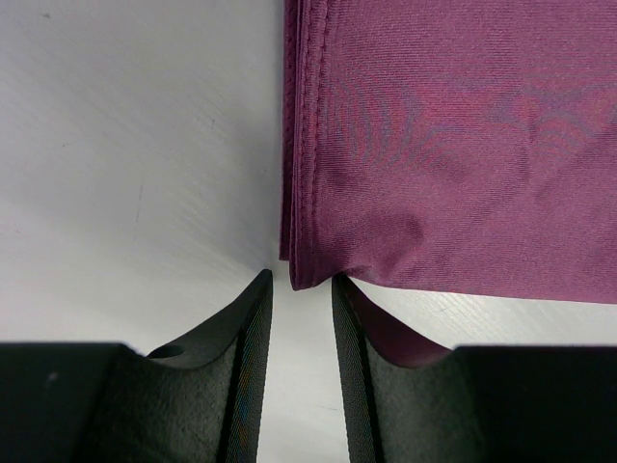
Give me the range from the camera to the surface at (97, 169). (in centimetres)

12.2

Estimate the real-world distance between the surface at (97, 169) and the surface at (580, 316). (in centimetres)

20.1

Pick the farther one: the surface at (341, 104) or the surface at (580, 316).

surface at (580, 316)

Tell me if the surface at (508, 229) is farther away than the surface at (239, 113). (Y/N)

Y

what is distance of the surface at (386, 292) to the camera
(in centimetres)

15.5

Estimate how far the surface at (386, 292) lies from the surface at (508, 229) in the physical scene. (in centimetres)

5.2

